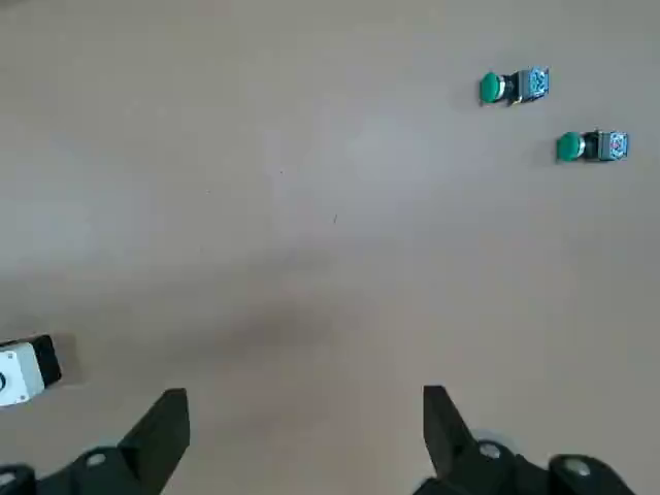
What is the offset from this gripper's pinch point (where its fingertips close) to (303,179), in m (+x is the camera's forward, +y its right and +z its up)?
(0.395, -0.030, 0.150)

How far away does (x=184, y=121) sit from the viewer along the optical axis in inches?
21.31

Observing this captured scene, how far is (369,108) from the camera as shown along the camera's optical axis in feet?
1.771

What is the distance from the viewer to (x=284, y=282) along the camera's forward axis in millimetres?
568

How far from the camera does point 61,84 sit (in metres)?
0.535

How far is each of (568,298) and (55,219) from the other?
29.10 inches

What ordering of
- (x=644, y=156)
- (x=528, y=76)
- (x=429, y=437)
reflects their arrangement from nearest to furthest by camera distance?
(x=429, y=437) → (x=528, y=76) → (x=644, y=156)

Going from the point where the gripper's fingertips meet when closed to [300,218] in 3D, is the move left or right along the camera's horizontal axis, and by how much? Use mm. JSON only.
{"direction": "left", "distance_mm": 34}

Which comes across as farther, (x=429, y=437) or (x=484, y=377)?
(x=484, y=377)

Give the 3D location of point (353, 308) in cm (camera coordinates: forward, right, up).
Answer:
(57.3, 3.1, -8.5)

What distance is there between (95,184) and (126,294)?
0.160 m

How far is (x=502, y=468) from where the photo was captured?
89mm

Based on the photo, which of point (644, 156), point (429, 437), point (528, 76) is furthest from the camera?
point (644, 156)

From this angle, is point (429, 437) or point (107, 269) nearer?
point (429, 437)

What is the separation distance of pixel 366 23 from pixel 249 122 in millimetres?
204

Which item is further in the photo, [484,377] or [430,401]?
[484,377]

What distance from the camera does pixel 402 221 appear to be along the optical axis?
558 millimetres

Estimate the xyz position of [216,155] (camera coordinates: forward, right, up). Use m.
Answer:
(0.547, -0.158, 0.129)

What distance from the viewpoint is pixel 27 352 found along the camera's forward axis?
53.1cm

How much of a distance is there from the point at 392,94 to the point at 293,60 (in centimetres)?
14.0

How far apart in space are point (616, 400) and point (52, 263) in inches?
33.37

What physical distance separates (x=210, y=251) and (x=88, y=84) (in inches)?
10.94

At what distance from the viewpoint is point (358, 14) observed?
1.724 feet

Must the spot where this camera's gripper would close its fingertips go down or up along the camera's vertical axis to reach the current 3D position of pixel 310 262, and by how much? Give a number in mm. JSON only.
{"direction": "up", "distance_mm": 36}

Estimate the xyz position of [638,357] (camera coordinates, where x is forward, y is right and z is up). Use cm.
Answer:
(58.2, 45.1, -15.9)

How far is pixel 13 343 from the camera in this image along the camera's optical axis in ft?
1.781

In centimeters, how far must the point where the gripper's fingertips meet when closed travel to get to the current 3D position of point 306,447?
50.6
